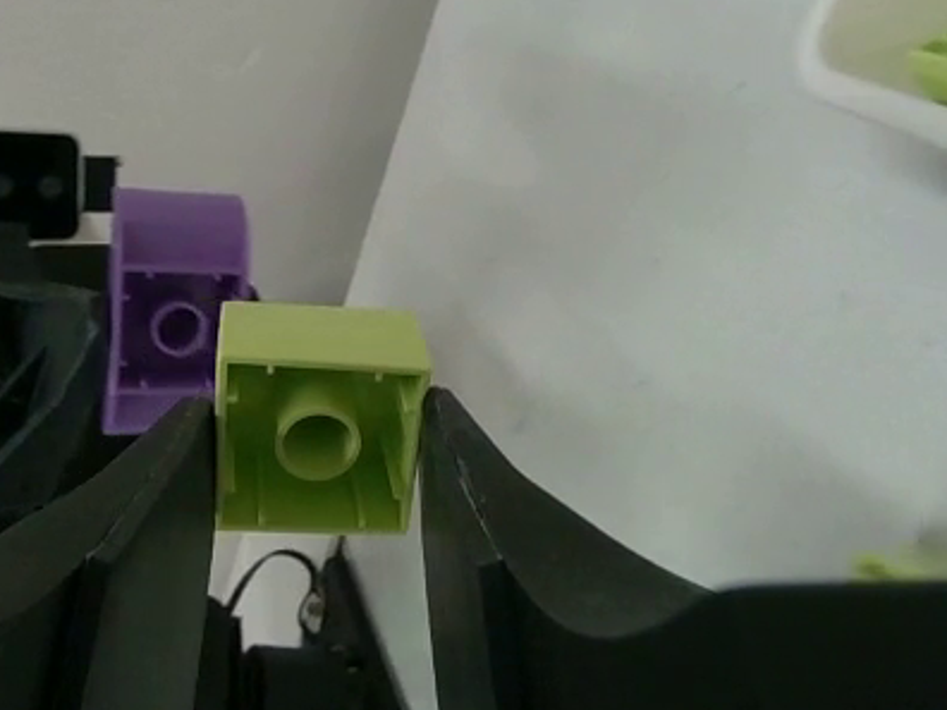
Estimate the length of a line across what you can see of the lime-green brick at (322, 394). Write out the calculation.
Physical size ≈ 3.5 cm
Edge pixels: (316, 530), (326, 306)
Size in pixels = sqrt((326 - 316)^2 + (530 - 306)^2) = 224 px
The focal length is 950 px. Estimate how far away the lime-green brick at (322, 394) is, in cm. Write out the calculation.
Distance = focal length * physical size / size in pixels = 950 * 3.5 / 224 = 14.8 cm
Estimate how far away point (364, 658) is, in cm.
50.5
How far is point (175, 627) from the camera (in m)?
0.107
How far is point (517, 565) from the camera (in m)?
0.079
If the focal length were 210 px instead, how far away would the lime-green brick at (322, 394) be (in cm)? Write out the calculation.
Distance = focal length * physical size / size in pixels = 210 * 3.5 / 224 = 3.3 cm
